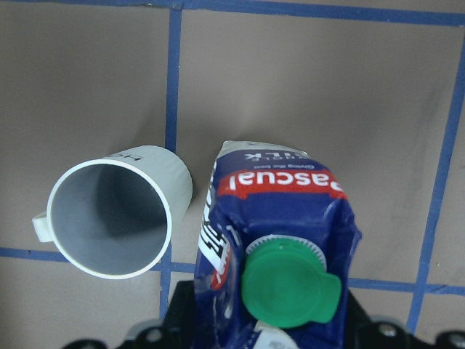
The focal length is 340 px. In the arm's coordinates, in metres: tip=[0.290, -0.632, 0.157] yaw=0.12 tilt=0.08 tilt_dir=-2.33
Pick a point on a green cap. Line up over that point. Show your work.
Green cap: at (290, 287)
Spot straight below the gripper: (259, 298)
Gap right in the picture ≈ 0.010 m
Gap up in the picture ≈ 0.027 m
Picture right, in the arm's axes = (cos(yaw), sin(yaw)) = (cos(0.12), sin(0.12)) = (0.993, 0.120)
Picture up, in the arm's axes = (-sin(yaw), cos(yaw)) = (-0.120, 0.993)
Move = gap right × picture right + gap up × picture up = 0.010 × (0.993, 0.120) + 0.027 × (-0.120, 0.993) = (0.007, 0.028) m
Goal = tip + move = (0.290, -0.632) + (0.007, 0.028) = (0.297, -0.604) m
Length of the move = √(0.007² + 0.028²) = 0.029 m
Already lined up (within 0.02 m)? 0.029 ≥ 0.02, so no
